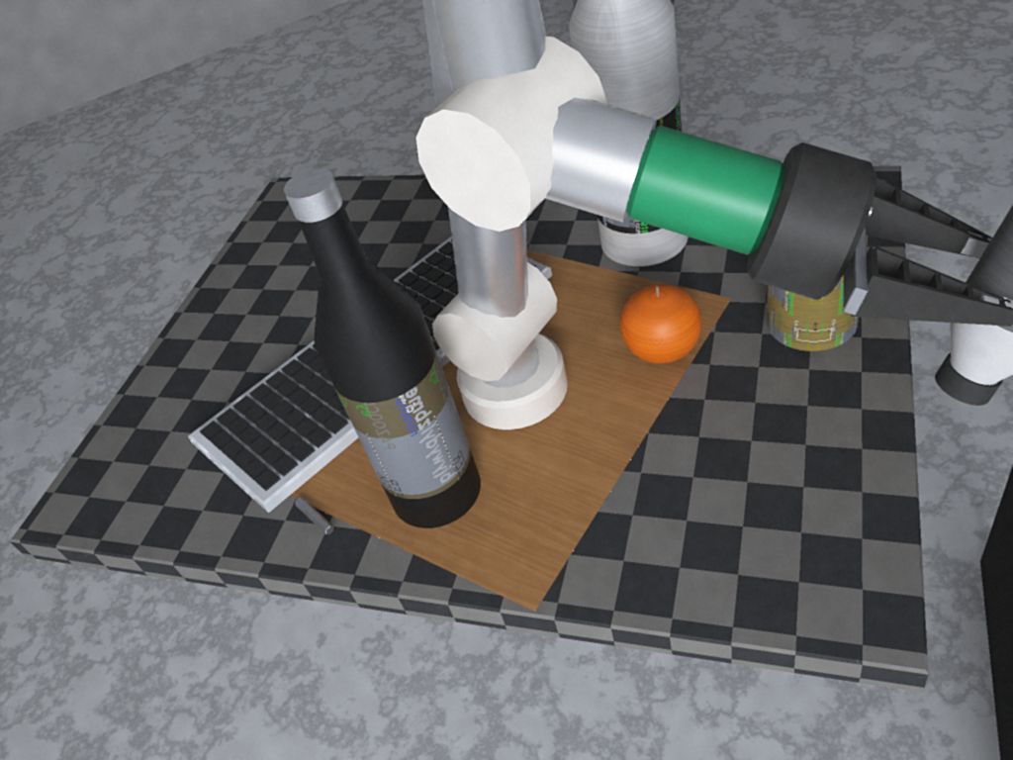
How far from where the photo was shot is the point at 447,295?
2.881 ft

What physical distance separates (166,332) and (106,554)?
0.284 metres

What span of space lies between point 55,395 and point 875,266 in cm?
209.0

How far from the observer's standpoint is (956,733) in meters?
1.204

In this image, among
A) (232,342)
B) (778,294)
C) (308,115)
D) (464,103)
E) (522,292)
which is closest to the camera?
(464,103)

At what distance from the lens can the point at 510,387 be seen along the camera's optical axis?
748mm

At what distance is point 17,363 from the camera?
2210 mm

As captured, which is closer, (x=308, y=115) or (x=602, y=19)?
(x=602, y=19)

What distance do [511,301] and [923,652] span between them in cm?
36.9

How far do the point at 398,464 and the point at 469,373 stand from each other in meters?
0.120

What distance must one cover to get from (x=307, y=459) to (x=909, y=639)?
0.483 m

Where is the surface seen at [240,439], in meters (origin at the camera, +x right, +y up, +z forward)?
(-0.238, -0.054, 0.796)

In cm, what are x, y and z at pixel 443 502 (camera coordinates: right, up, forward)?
(-4.9, -9.5, 68.7)

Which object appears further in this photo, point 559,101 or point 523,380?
point 523,380

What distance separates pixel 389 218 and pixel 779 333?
0.477 metres

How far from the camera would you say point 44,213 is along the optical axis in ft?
8.935

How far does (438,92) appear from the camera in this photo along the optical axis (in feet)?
1.796

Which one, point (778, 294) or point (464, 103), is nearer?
point (464, 103)

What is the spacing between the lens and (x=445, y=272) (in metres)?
0.909

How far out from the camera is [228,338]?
0.927 m

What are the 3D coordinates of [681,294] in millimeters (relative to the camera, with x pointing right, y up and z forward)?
(148, 72, 751)

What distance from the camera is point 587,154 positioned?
0.443 meters

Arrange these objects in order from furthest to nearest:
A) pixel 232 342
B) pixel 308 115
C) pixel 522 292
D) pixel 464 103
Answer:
1. pixel 308 115
2. pixel 232 342
3. pixel 522 292
4. pixel 464 103
